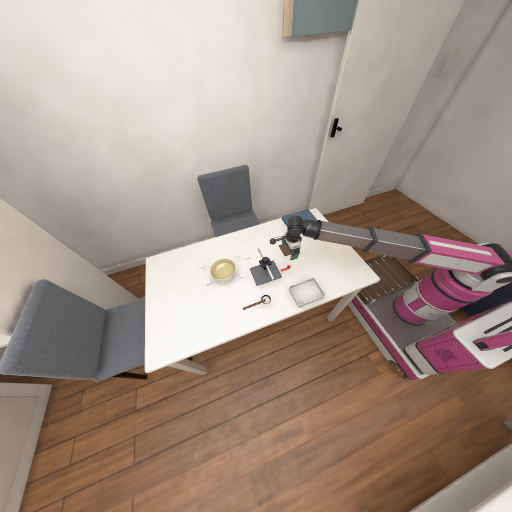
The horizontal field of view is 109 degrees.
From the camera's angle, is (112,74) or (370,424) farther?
(370,424)

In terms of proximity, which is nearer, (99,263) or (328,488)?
(328,488)

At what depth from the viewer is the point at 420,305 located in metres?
1.17

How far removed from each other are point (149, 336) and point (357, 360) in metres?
1.51

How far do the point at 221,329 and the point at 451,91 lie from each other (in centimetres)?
316.7

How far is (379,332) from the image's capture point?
54.41 inches

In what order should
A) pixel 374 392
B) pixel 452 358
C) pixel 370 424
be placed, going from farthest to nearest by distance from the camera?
pixel 374 392, pixel 370 424, pixel 452 358

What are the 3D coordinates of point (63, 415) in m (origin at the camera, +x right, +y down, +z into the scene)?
(-1.416, 1.173, 1.338)

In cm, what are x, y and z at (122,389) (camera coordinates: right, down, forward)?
(-103.8, 103.8, 141.4)

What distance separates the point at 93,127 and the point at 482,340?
2.44m

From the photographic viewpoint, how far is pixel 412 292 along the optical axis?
1.22 metres

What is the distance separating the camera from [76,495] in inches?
43.51

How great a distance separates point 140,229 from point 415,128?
3.22 metres

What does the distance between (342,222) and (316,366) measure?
1.74 meters

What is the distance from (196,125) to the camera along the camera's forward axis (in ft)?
4.44

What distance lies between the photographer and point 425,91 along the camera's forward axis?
1.78 metres

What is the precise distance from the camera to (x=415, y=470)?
1094 mm

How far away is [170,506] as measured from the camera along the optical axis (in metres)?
1.06

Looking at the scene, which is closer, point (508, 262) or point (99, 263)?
point (508, 262)

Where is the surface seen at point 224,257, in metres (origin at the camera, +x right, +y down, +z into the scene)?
(-0.204, 0.010, 1.180)

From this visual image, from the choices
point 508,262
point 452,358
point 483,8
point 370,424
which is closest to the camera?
point 508,262

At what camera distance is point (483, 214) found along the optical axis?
1.95 m

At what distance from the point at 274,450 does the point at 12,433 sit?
5.439ft
